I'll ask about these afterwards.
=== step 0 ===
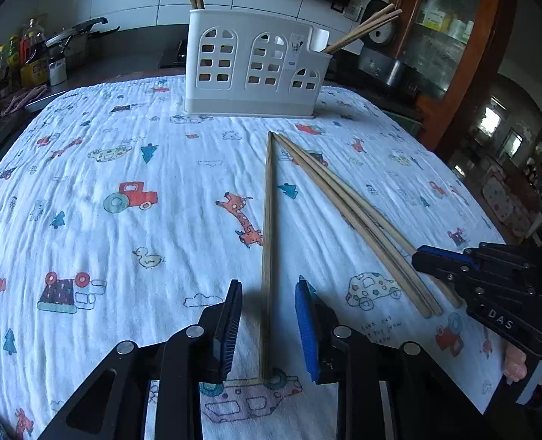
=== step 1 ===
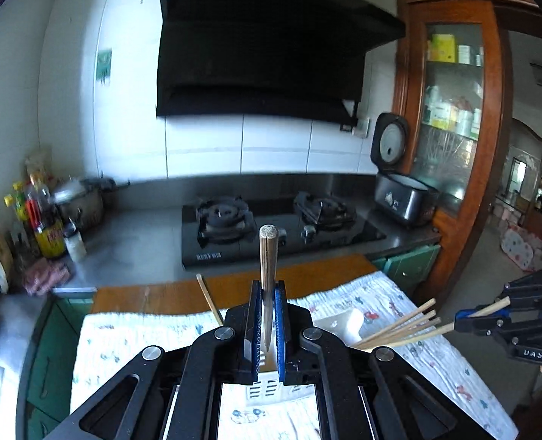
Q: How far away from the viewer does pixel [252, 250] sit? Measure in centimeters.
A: 71.5cm.
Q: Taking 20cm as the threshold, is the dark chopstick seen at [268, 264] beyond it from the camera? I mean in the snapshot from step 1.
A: No.
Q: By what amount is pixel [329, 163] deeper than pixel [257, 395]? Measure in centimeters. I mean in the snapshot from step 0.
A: 15.1cm.
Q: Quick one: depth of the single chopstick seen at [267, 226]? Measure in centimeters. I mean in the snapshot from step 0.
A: 16.4cm.
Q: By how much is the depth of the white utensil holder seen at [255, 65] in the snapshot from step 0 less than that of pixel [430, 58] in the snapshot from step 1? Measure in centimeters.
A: 57.3cm.
